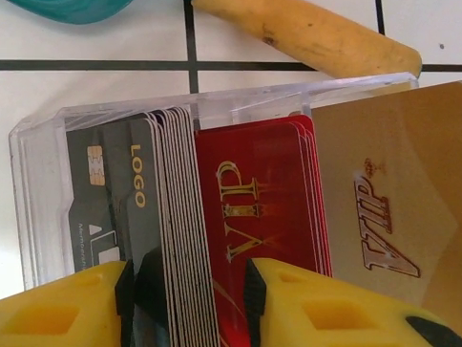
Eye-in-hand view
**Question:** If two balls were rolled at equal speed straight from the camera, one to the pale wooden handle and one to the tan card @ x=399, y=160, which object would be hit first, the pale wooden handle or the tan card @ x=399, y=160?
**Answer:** the tan card

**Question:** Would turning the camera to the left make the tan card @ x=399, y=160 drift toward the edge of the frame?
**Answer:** yes

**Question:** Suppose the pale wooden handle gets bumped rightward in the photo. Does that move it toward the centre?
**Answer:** no

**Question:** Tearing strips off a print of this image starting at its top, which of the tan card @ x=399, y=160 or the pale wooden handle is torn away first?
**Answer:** the pale wooden handle

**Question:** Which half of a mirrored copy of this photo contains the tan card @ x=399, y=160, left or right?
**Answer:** left

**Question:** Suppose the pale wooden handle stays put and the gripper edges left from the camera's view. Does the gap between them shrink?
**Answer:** no

